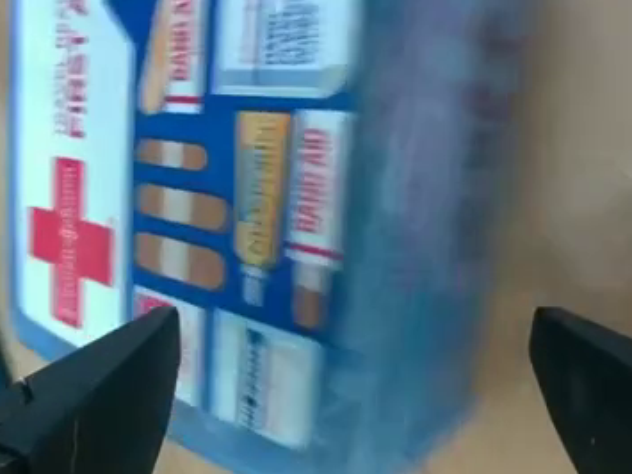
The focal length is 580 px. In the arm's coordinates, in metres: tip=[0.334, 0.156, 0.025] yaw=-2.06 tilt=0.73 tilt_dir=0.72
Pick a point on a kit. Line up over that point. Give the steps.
Kit: pixel (266, 189)
Spot straight below the gripper: (371, 340)
Gap right in the picture ≈ -0.018 m
Gap up in the picture ≈ 0.028 m
Picture right, in the arm's axes = (cos(yaw), sin(yaw)) = (cos(-2.06), sin(-2.06)) = (-0.470, -0.883)
Picture up, in the arm's axes = (-sin(yaw), cos(yaw)) = (0.883, -0.470)
Move = gap right × picture right + gap up × picture up = -0.018 × (-0.470, -0.883) + 0.028 × (0.883, -0.470) = (0.033, 0.003) m
Goal = tip + move = (0.334, 0.156) + (0.033, 0.003) = (0.367, 0.159) m
Length of the move = √(0.033² + 0.003²) = 0.033 m
Lined up already (within 0.02 m)? 0.033 ≥ 0.02, so no
